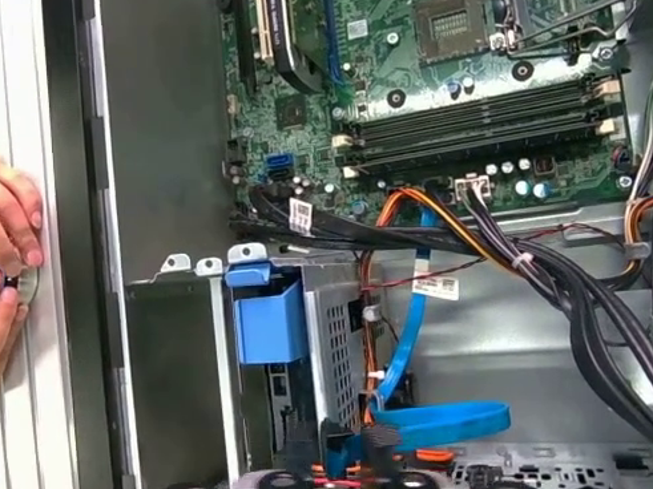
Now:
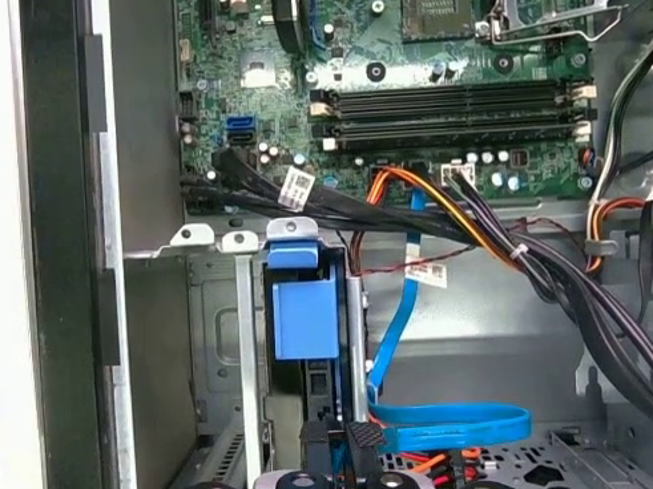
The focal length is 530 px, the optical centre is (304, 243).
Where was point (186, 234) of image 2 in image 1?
[171, 262]
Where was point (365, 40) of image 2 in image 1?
[384, 71]
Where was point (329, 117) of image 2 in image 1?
[350, 147]
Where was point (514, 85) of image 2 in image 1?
[532, 92]
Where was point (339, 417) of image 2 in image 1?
[301, 416]
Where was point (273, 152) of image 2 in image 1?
[305, 183]
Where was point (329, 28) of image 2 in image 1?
[346, 66]
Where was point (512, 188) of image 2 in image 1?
[539, 195]
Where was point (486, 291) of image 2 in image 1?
[530, 303]
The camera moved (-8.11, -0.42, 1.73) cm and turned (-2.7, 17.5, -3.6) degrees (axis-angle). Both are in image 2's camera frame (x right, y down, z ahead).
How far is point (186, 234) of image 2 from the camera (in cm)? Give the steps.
Match in image 1: (171, 262)
Lens distortion: small
Corrected for the turn = (171, 262) rotated by (2.7, -17.5, 3.6) degrees = (-22, 223)
Disparity in x = -22 - 186 = -208 px
Pixels from centre = -22 - 304 = -326 px
Depth = (focal length * move right - pixels from centre * move ahead) / disparity = (530 * (-8.11) - (-326) * 1.73) / (-208) = (-4298.3 - (-563.98)) / (-208) = -3734.32 / (-208) = 18.0 cm
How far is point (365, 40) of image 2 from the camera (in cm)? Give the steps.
Match in image 1: (384, 71)
Lens distortion: small
Corrected for the turn = (384, 71) rotated by (2.7, -17.5, 3.6) degrees = (233, 44)
Disparity in x = 233 - 365 = -132 px
Pixels from centre = 233 - 304 = -71 px
Depth = (focal length * move right - pixels from centre * move ahead) / disparity = (530 * (-8.11) - (-71) * 1.73) / (-132) = (-4298.3 - (-122.83)) / (-132) = -4175.47 / (-132) = 31.6 cm
